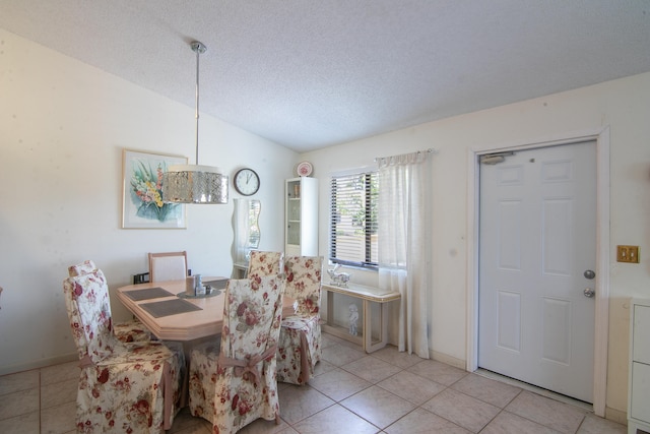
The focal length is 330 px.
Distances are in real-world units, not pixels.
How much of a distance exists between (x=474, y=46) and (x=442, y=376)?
261 cm

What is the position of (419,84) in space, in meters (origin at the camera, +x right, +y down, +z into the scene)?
(0.76, -1.06, 2.64)

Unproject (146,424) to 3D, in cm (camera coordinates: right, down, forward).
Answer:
(-111, 129, 205)

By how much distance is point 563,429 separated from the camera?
7.07 feet

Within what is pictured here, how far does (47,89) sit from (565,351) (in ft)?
16.3

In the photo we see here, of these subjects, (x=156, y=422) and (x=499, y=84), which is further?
(x=499, y=84)

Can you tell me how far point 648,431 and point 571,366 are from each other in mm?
541

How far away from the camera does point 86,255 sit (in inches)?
128

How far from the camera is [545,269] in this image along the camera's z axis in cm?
265

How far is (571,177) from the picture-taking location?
252 cm

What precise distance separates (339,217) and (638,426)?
3.19 metres

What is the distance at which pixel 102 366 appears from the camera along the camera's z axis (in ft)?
6.69

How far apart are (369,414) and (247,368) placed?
3.14 feet

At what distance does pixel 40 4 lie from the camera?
2.44m

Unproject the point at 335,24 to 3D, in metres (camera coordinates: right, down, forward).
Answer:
(0.07, -1.22, 2.10)

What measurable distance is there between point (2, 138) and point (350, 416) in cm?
368

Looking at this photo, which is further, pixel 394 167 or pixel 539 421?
pixel 394 167

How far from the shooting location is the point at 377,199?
388cm

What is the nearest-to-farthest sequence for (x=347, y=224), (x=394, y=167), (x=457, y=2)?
(x=457, y=2), (x=394, y=167), (x=347, y=224)

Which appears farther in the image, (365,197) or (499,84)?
(365,197)

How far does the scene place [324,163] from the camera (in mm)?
4566

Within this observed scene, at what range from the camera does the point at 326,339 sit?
12.5 feet

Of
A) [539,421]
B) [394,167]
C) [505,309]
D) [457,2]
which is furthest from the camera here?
[394,167]
